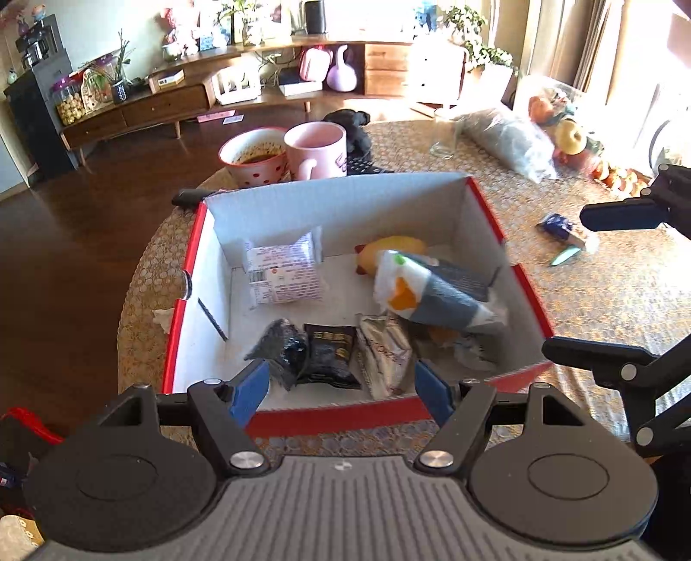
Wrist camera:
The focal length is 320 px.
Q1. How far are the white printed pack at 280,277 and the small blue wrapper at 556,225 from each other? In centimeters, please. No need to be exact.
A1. 39 cm.

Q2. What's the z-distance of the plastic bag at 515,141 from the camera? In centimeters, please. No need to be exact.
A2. 46 cm.

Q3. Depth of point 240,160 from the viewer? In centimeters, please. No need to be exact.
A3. 48 cm.

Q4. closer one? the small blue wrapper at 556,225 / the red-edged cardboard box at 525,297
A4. The red-edged cardboard box.

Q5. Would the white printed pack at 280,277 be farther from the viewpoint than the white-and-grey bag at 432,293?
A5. Yes.

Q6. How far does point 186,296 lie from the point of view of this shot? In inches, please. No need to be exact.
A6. 9 in.

